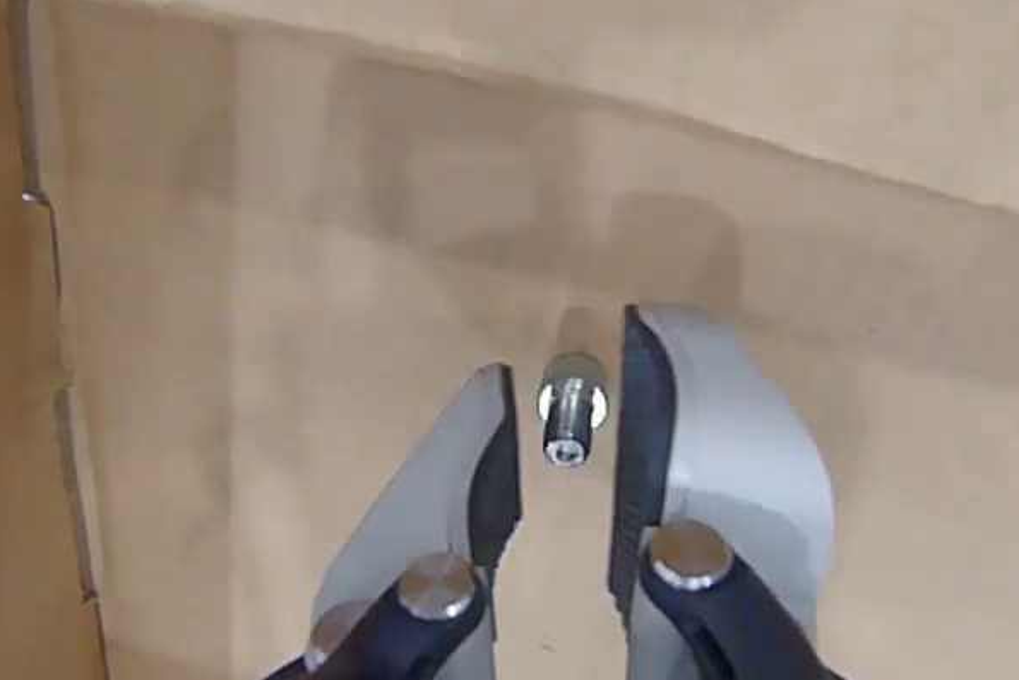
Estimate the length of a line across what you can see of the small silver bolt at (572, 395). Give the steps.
Actual size ≈ 1.8 cm
Edges: (572, 353), (572, 466)
Size in the image = 466 − 353 = 113 px
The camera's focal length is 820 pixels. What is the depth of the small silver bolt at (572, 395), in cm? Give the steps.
Depth = focal length × actual size / size in the image = 820 × 1.8 / 113 = 13.1 cm
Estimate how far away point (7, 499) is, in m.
0.13
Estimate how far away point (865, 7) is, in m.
0.06
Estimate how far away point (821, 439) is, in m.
0.14
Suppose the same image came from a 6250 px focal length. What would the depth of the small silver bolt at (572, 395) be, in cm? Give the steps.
Depth = focal length × actual size / size in the image = 6250 × 1.8 / 113 = 99.6 cm
